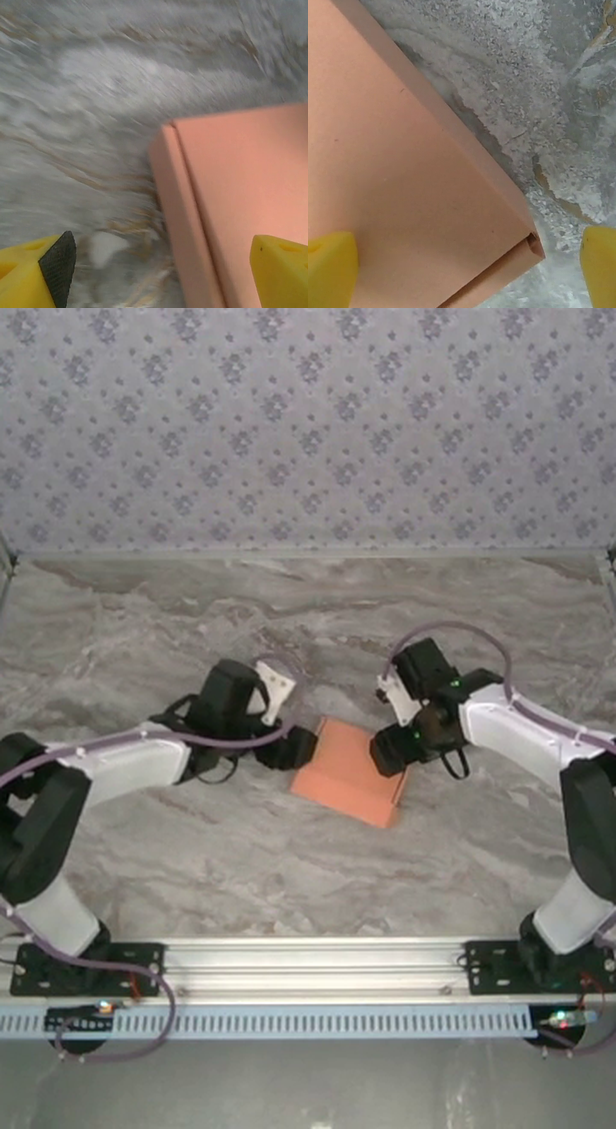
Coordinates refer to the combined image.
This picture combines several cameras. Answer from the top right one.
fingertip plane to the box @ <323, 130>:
1.1 centimeters
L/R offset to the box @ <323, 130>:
Left 4.0 centimeters
